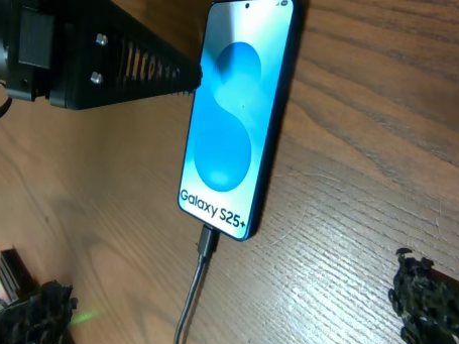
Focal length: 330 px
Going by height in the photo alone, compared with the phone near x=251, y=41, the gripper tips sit lower.
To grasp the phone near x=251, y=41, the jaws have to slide right.
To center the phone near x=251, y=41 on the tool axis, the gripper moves 2.1 centimeters right and 6.5 centimeters up.
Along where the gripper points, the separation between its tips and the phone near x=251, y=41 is 15.4 centimeters.
